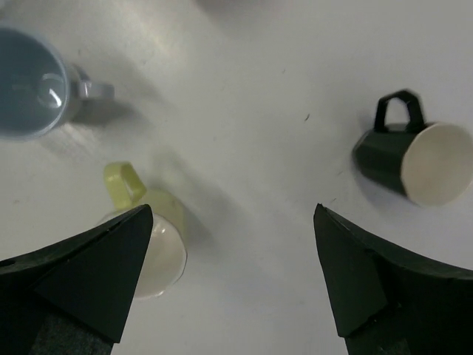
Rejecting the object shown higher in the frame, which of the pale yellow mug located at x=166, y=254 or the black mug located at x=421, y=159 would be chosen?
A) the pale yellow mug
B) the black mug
A)

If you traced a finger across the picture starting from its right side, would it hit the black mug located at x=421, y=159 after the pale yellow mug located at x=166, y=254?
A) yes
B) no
B)

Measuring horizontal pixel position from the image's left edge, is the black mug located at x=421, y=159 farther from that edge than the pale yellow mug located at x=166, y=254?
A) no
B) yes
B)

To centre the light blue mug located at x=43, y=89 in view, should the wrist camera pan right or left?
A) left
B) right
A)

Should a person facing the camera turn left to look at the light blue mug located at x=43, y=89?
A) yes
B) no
B)

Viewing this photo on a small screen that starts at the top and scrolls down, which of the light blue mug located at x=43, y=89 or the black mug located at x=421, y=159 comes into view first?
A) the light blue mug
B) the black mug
A)

